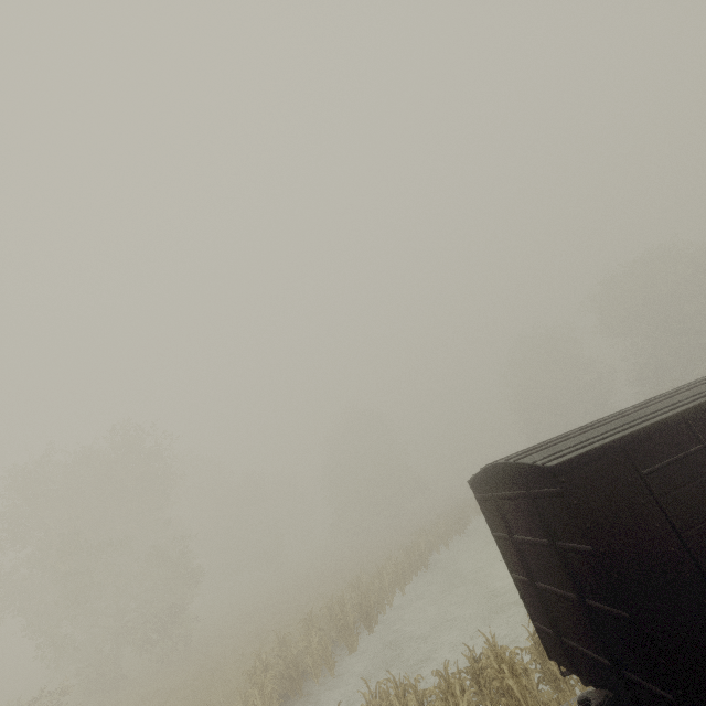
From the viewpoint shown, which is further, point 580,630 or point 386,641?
point 386,641

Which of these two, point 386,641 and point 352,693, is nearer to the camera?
point 352,693

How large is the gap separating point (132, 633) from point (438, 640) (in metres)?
23.7

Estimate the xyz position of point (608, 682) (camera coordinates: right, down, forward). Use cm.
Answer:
(410, 529, 567)

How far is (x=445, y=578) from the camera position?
70.3ft

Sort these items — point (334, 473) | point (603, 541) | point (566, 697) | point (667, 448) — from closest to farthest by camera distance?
point (603, 541)
point (667, 448)
point (566, 697)
point (334, 473)

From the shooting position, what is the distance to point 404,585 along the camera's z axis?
2106cm

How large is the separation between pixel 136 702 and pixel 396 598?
14.3m

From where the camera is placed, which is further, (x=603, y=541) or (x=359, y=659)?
(x=359, y=659)

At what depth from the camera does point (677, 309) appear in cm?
3306

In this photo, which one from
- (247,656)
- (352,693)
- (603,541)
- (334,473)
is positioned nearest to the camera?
(603,541)

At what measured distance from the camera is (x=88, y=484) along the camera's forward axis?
2733 centimetres

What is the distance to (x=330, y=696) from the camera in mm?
13109

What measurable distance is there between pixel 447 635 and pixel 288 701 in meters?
6.74

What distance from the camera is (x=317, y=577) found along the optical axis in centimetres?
3347

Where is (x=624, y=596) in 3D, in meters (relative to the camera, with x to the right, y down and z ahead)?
(3.70, 3.31, 4.80)

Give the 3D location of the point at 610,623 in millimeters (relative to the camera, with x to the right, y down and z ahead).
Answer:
(3811, 4007, 5223)

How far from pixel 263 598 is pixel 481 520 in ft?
73.0

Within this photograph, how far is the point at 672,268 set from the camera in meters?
33.8
